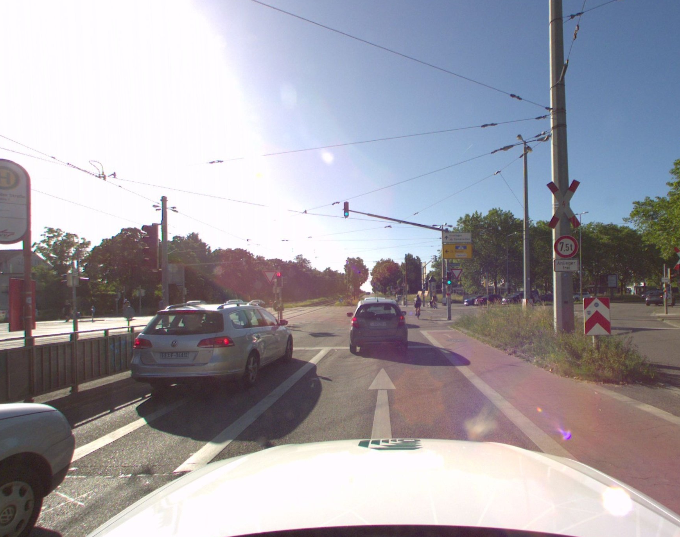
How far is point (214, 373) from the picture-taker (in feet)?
19.9

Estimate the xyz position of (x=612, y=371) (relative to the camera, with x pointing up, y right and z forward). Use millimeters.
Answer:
(-1879, 5083, 6387)

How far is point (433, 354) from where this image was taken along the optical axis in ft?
32.7

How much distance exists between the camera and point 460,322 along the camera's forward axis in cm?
1720

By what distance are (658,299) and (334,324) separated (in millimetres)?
37974

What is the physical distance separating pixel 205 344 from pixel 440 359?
18.2ft

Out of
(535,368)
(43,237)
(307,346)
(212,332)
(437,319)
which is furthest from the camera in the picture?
(43,237)

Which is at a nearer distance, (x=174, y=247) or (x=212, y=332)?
(x=212, y=332)

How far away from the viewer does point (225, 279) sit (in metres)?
82.3

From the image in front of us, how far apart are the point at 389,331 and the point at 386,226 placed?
40.9 feet

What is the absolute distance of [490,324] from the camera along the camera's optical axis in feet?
46.9

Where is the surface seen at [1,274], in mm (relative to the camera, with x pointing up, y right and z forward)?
(-1464, -61442, 78181)

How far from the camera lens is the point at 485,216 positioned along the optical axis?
226ft

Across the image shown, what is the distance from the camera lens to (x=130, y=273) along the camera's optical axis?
2607 inches

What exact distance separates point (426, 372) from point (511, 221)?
6814cm

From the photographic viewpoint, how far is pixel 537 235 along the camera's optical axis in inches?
2763

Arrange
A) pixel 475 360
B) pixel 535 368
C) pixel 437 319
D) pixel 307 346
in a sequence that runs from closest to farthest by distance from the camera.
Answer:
pixel 535 368 → pixel 475 360 → pixel 307 346 → pixel 437 319

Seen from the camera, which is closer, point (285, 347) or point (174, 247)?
point (285, 347)

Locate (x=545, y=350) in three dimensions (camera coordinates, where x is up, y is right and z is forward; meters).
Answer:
(-1.95, 4.98, 8.49)

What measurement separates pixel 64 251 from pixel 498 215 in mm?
74125

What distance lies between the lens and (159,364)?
6.19 m

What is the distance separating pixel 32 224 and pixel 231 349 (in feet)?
11.0
